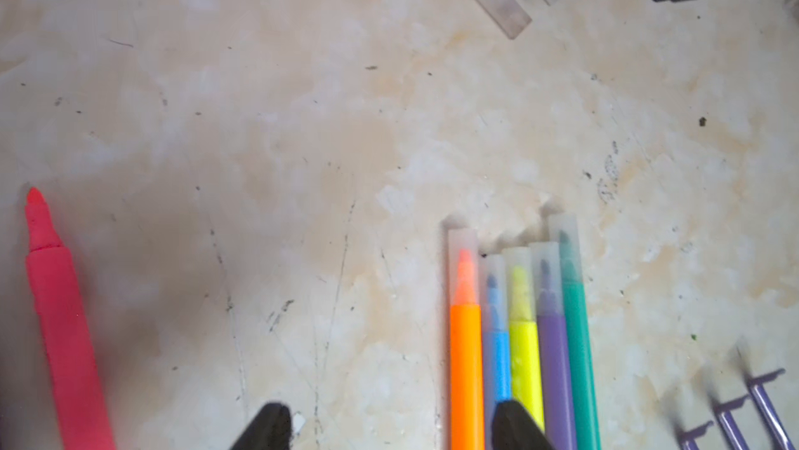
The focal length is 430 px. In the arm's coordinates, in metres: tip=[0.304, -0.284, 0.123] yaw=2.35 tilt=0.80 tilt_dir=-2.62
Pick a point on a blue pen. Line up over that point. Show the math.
Blue pen: pixel (494, 382)
Spot straight below the gripper: (327, 374)
Offset right in the image: about 0.077 m
Offset up in the image: about -0.004 m
Image right, in the arm's axes = (cos(yaw), sin(yaw)) = (cos(2.35), sin(2.35)) = (-0.703, 0.711)
Image up, in the arm's axes = (-sin(yaw), cos(yaw)) = (-0.711, -0.703)
Move = offset right * image right + offset up * image up = 0.077 * (-0.703, 0.711) + (-0.004) * (-0.711, -0.703) = (-0.051, 0.058) m
New position = tip + move = (0.304, -0.284) + (-0.051, 0.058) = (0.253, -0.226) m
Distance to move = sqrt((-0.051)^2 + 0.058^2) = 0.077 m
Lined up before moving (within 0.02 m)? 0.077 >= 0.02, so no
